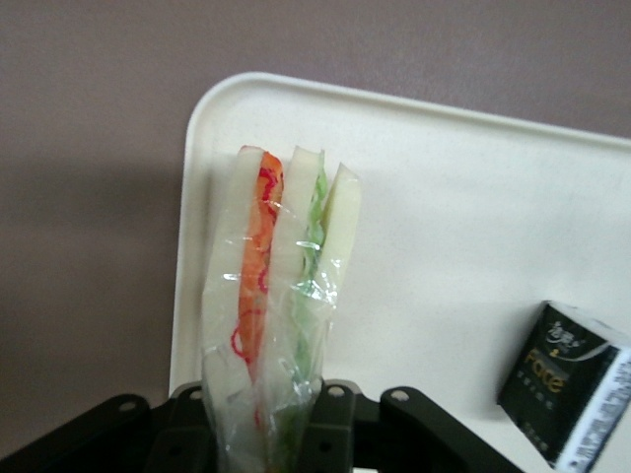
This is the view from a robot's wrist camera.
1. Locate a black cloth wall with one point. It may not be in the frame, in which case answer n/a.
n/a
2. What's the distance to the small black-and-white packet from the camera position? (Unit: cm) Number only. It may not be in the frame, in which case answer n/a.
18.6
3. At which pixel can you see the tray, and how far away, in cm? It may not be in the frame, in which case answer n/a.
473,226, 21.3 cm
